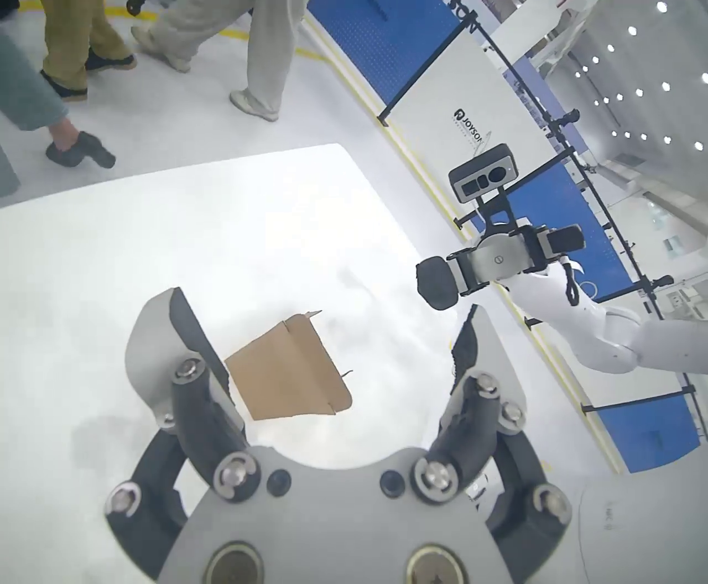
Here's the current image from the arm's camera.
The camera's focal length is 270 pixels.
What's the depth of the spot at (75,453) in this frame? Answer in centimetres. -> 19.9
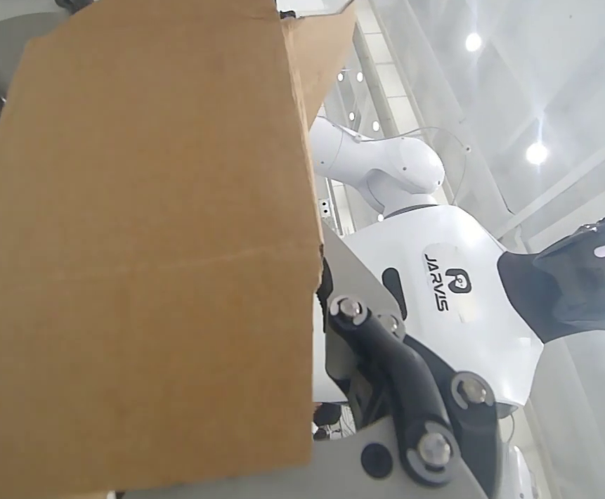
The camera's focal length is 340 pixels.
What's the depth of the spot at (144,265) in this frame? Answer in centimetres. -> 6.3
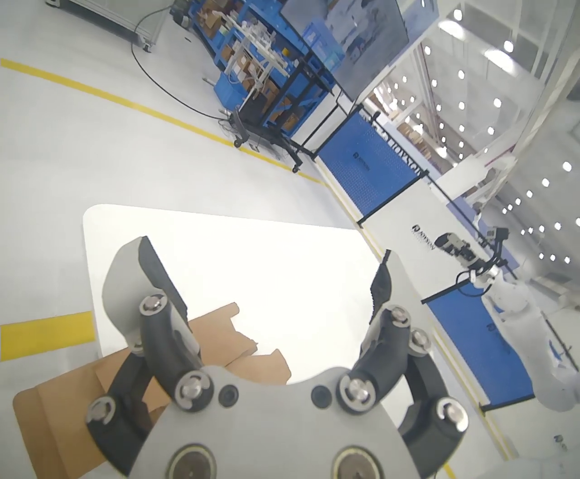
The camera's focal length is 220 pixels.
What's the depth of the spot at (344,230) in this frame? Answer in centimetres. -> 90.0
